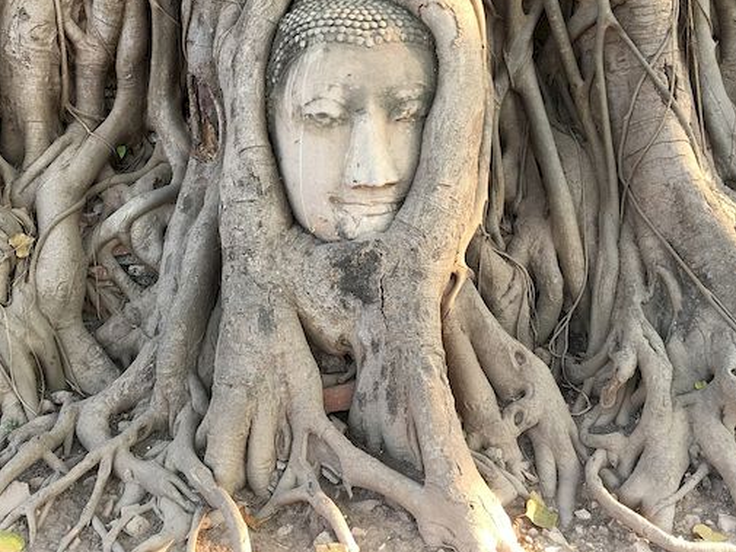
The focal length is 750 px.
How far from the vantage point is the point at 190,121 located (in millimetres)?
3063

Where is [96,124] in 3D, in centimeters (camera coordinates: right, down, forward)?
(-122, -68, 322)

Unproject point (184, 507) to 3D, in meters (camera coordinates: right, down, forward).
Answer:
(-0.57, 0.72, 2.33)

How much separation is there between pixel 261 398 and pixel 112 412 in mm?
606

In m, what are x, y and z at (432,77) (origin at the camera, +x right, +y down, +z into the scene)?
(0.22, -0.67, 2.53)

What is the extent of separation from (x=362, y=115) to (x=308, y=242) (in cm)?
47

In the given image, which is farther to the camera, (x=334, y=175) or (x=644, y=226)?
(x=644, y=226)

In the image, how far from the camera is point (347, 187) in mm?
2467

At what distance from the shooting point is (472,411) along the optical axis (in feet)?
8.84

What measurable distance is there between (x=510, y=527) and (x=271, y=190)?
1.30 metres

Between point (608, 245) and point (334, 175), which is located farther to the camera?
point (608, 245)

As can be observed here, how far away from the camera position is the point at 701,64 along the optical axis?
10.8 feet

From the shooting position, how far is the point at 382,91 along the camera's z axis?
2463 mm

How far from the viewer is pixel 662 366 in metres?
2.80

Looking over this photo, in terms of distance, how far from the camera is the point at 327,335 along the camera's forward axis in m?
2.57

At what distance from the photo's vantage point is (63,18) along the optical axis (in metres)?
3.08

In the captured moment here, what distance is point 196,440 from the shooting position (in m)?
2.53

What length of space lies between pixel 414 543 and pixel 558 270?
54.2 inches

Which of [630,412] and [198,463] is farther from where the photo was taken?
[630,412]

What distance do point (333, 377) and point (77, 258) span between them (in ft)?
3.97

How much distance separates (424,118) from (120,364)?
5.28ft
